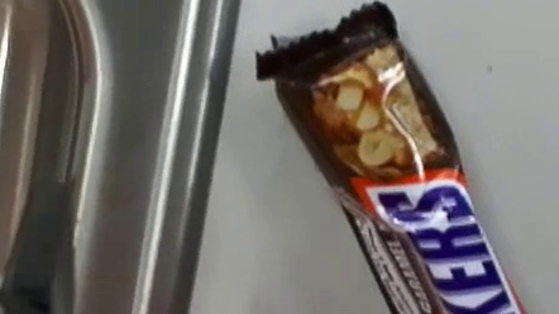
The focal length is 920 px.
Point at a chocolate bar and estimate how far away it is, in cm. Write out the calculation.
Position in the image: (348, 81)
Endpoints: (366, 257), (472, 202)
Span in pixels = sqrt((472 - 366)^2 + (257 - 202)^2) = 119 px
Real span: about 2.8 cm
Distance from the camera = focal length * real span / span in pixels = 920 * 2.8 / 119 = 21.6 cm
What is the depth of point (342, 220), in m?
0.233
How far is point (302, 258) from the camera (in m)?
0.236
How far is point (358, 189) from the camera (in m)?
0.209
